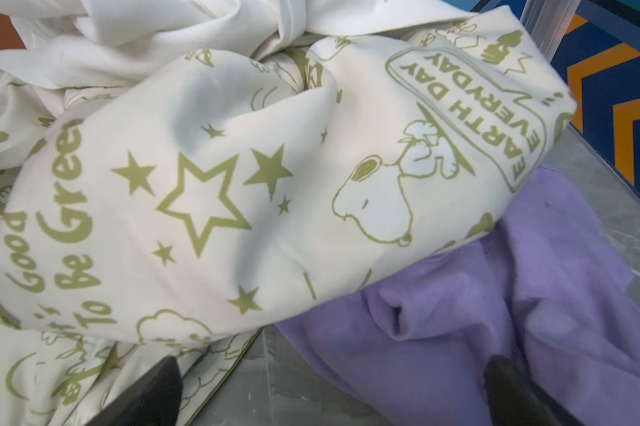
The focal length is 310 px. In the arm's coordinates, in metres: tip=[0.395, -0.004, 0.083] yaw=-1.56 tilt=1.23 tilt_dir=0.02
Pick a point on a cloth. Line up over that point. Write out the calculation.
Cloth: at (523, 296)
Spot straight below the gripper: (333, 421)
Offset right in the image ≈ 0.085 m
Offset up in the image ≈ 0.034 m
Image right, in the arm's axes = (cos(yaw), sin(yaw)) = (cos(-1.56), sin(-1.56)) = (0.011, -1.000)
Image up, in the arm's axes = (-sin(yaw), cos(yaw)) = (1.000, 0.011)
Move = offset right * image right + offset up * image up = 0.085 * (0.011, -1.000) + 0.034 * (1.000, 0.011) = (0.035, -0.085) m
New position = tip + move = (0.395, -0.004) + (0.035, -0.085) = (0.430, -0.089) m
Distance to move = sqrt(0.035^2 + (-0.085)^2) = 0.092 m
Lined up to begin with (within 0.02 m)? 0.092 >= 0.02, so no
